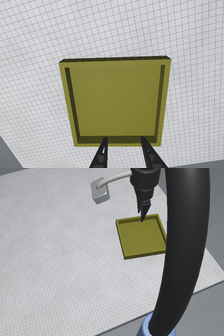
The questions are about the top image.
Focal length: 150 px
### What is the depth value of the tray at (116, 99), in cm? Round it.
The tray at (116, 99) sits 25 cm from the camera.

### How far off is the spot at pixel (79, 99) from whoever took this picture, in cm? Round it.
From the lens, the spot at pixel (79, 99) is about 25 cm away.

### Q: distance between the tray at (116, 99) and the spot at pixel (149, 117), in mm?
The real-world distance between the tray at (116, 99) and the spot at pixel (149, 117) is approximately 70 mm.

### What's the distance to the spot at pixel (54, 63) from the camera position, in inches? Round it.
The spot at pixel (54, 63) has a depth from the camera of 9 in.

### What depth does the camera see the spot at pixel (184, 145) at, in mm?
The estimated depth of the spot at pixel (184, 145) from the camera is 285 mm.

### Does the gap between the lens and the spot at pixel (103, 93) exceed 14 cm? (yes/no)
yes

